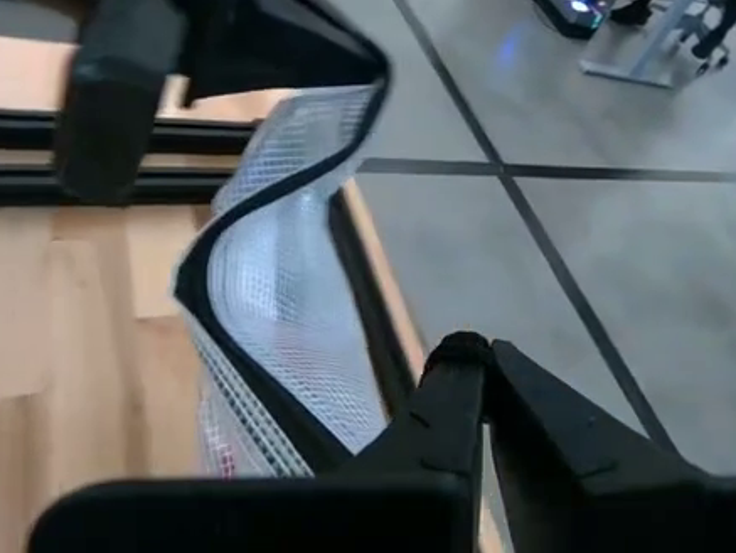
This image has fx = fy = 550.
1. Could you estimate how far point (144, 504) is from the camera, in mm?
35 mm.
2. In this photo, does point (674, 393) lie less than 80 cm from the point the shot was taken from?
No.
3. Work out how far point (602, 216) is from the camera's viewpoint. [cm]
195.5 cm.
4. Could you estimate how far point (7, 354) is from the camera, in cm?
32.4 cm.
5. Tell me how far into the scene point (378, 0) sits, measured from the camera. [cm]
249.0 cm.
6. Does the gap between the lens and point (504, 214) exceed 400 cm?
No.
